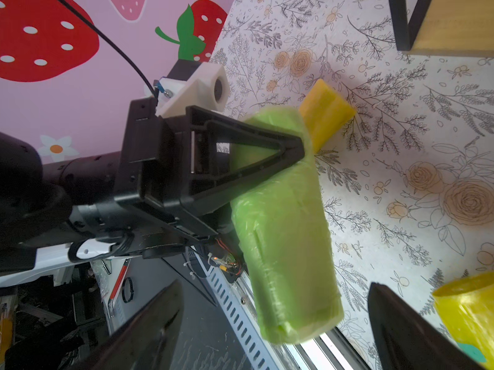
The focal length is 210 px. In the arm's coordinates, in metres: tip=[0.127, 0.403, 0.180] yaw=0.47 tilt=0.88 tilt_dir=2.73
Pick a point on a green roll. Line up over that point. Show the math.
Green roll: at (278, 215)
Going straight down, the gripper lands at: (368, 255)
Gap right in the image ~ -0.012 m
Gap up in the image ~ 0.036 m
Image right, in the arm's axes = (cos(yaw), sin(yaw)) = (cos(0.47), sin(0.47)) = (0.892, 0.453)
Image up, in the arm's axes = (-sin(yaw), cos(yaw)) = (-0.453, 0.892)
Move = gap right * image right + gap up * image up = -0.012 * (0.892, 0.453) + 0.036 * (-0.453, 0.892) = (-0.027, 0.027) m
New position = tip + move = (0.127, 0.403) + (-0.027, 0.027) = (0.100, 0.430) m
Length of the move = sqrt((-0.027)**2 + 0.027**2) = 0.038 m
Already lined up (within 0.02 m)? 0.038 >= 0.02, so no
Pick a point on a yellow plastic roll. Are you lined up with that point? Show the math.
Yellow plastic roll: at (325, 111)
Going straight down, the gripper lands at: (368, 255)
Gap right in the image ~ -0.025 m
Gap up in the image ~ 0.147 m
Image right, in the arm's axes = (cos(yaw), sin(yaw)) = (cos(0.47), sin(0.47)) = (0.892, 0.453)
Image up, in the arm's axes = (-sin(yaw), cos(yaw)) = (-0.453, 0.892)
Move = gap right * image right + gap up * image up = -0.025 * (0.892, 0.453) + 0.147 * (-0.453, 0.892) = (-0.089, 0.120) m
New position = tip + move = (0.127, 0.403) + (-0.089, 0.120) = (0.038, 0.523) m
Length of the move = sqrt((-0.089)**2 + 0.120**2) = 0.149 m
Lined up (within 0.02 m)? 0.149 >= 0.02, so no
